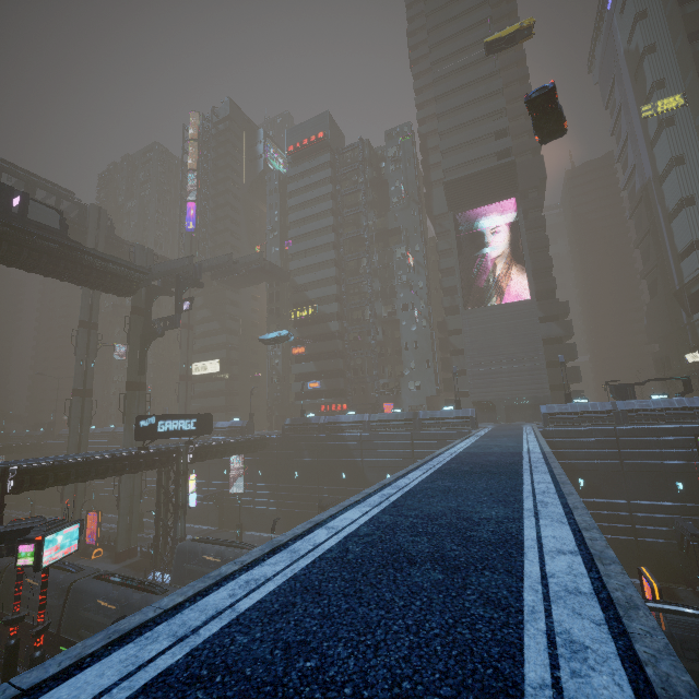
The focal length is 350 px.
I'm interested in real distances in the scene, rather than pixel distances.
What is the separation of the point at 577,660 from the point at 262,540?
149 ft

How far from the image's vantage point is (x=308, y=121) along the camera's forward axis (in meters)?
63.4

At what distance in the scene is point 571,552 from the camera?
16.3 ft

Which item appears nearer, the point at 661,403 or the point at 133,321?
the point at 661,403

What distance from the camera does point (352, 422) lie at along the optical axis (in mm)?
41406

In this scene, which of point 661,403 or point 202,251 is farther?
point 202,251

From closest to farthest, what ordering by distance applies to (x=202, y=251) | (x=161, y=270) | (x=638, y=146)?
(x=161, y=270) < (x=638, y=146) < (x=202, y=251)

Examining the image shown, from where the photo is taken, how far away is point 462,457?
1506 centimetres

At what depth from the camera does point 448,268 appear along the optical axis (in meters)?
53.0

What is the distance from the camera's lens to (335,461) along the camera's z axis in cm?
4103

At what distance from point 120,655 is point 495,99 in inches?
2415

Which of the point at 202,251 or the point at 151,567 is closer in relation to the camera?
the point at 151,567

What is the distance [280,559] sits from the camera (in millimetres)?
5164

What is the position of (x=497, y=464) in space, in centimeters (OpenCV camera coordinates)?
(534, 415, 1260)

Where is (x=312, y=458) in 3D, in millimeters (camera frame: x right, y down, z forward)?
(-4466, 13263, 42656)

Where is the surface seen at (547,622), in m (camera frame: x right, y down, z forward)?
(1.90, 2.62, 3.36)

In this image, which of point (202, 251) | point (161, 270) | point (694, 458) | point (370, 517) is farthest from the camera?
point (202, 251)

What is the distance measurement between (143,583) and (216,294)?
57.9 meters

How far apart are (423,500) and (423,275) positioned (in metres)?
48.0

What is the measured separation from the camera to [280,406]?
60969 millimetres

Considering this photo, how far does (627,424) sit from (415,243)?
1416 inches

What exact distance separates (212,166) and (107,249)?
34168mm

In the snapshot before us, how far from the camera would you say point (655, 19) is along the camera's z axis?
5022 cm
